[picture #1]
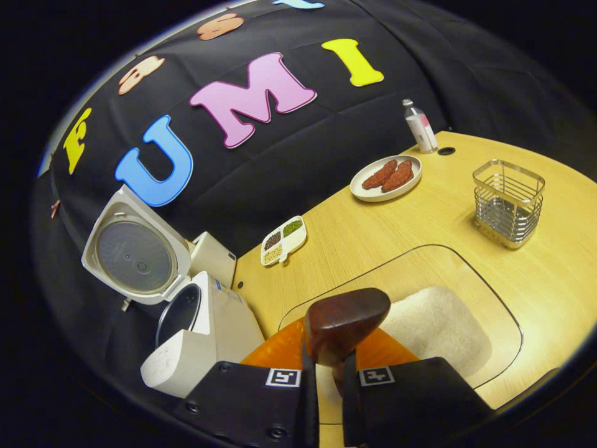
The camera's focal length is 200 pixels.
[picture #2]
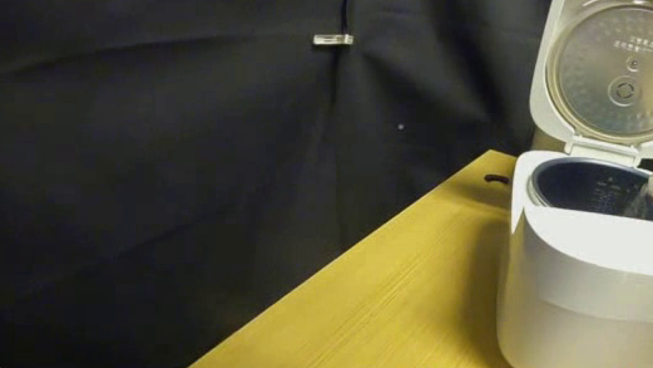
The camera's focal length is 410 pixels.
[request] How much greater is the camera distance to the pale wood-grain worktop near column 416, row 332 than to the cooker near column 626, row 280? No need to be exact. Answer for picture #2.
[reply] The pale wood-grain worktop near column 416, row 332 is 0.18m farther back.
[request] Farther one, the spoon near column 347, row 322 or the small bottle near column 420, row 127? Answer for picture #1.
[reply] The small bottle is the farther one.
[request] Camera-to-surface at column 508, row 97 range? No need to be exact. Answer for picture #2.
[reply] Approximately 0.78m.
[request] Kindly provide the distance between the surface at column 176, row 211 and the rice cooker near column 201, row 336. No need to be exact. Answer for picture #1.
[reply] Roughly 0.58m in a straight line.
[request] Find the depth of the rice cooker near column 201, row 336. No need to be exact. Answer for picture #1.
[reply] Maybe 0.20m.
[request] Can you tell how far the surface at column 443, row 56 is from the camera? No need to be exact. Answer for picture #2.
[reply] Around 0.83m.
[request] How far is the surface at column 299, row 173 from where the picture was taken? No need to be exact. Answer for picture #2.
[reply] I'd estimate 0.99m.
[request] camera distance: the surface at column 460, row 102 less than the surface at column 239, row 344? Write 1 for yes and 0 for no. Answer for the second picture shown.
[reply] 0
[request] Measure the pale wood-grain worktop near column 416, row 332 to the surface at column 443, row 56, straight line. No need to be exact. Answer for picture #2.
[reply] Around 0.70m.
